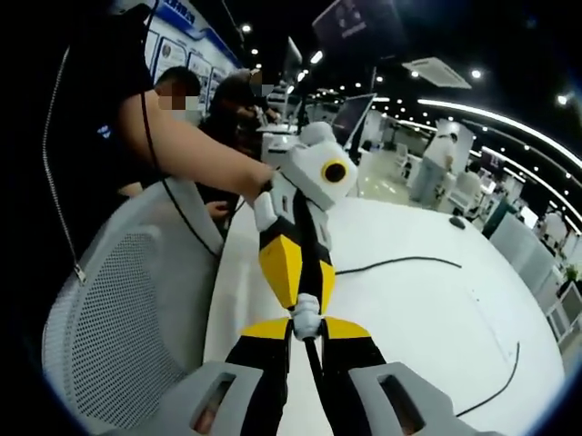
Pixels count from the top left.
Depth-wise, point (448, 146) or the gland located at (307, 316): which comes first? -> the gland located at (307, 316)
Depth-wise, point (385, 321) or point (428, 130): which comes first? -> point (385, 321)
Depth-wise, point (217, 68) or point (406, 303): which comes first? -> point (406, 303)
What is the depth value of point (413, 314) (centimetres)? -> 28.9 cm
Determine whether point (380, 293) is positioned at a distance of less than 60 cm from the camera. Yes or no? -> yes
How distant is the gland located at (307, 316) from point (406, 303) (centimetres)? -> 30.6 cm
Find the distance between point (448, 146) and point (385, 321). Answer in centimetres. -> 397.5 cm
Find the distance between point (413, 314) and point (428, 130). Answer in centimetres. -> 608.4 cm
